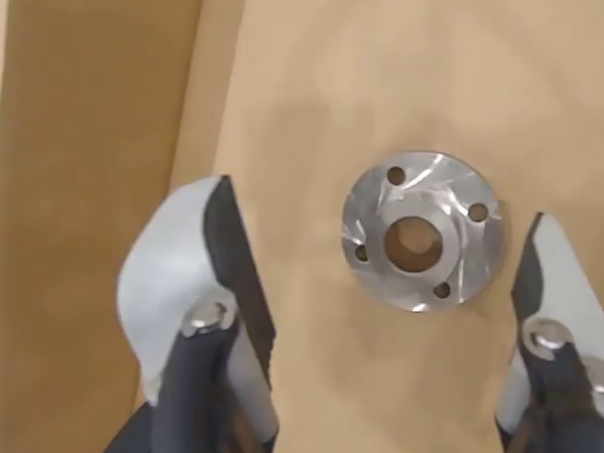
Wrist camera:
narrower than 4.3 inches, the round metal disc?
Yep
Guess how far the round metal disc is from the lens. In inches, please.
6.3
